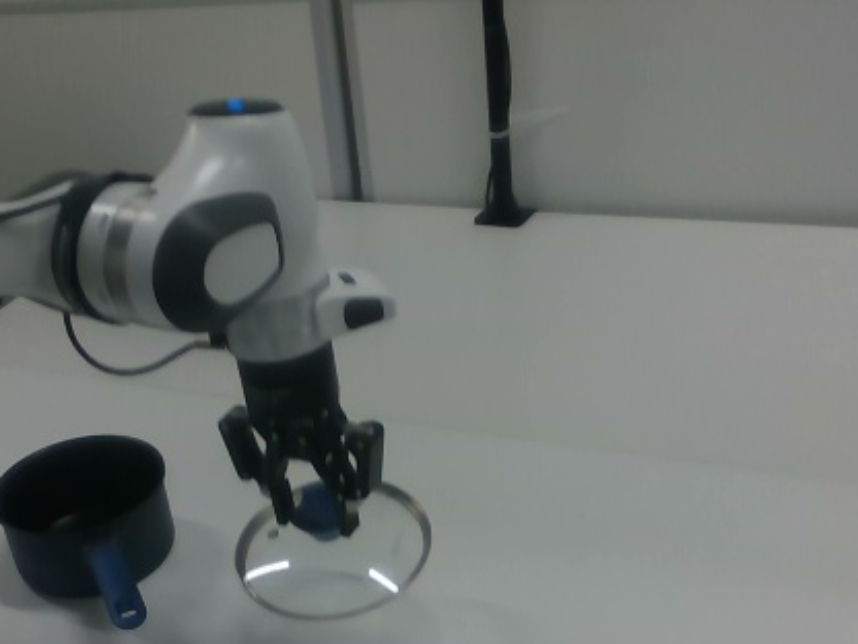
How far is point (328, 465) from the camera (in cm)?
98.3
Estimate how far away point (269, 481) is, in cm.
102.4
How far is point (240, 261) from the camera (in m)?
0.817
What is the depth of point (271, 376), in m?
0.928
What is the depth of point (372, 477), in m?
0.993
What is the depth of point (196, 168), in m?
0.815
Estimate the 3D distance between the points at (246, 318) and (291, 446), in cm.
13.3
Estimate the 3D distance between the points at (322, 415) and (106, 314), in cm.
19.3
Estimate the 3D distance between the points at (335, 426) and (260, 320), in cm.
11.2
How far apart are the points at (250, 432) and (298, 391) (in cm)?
9.8
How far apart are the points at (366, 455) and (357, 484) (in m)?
0.031
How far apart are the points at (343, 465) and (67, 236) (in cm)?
29.0
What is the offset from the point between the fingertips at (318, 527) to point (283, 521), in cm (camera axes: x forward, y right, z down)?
0.3, -2.9, -0.5
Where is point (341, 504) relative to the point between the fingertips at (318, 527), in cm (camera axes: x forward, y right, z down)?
-4.2, 1.8, -2.0
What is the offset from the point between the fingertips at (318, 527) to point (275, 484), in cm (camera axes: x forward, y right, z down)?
-1.6, -3.5, -3.6
